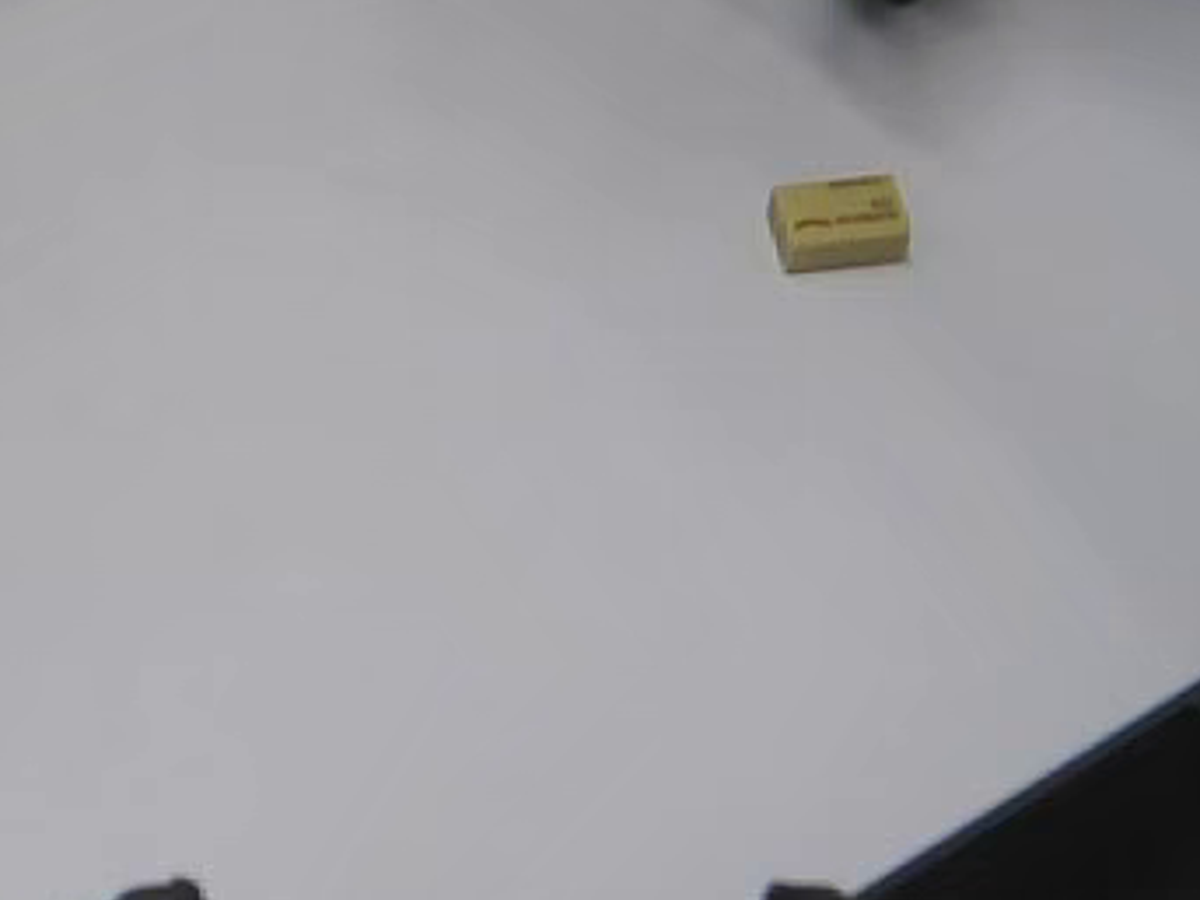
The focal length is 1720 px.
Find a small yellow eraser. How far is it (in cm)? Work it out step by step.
Pixel: (844, 222)
Opposite edges: (775, 230), (907, 216)
Apparent size = √((907 − 775)² + (230 − 216)²) = 133 px
True size ≈ 3.4 cm
Depth = focal length × true size ÷ apparent size = 1720 × 3.4 ÷ 133 = 44.0 cm
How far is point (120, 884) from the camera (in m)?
0.354
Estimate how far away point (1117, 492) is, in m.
0.407
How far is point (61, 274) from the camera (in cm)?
44.4
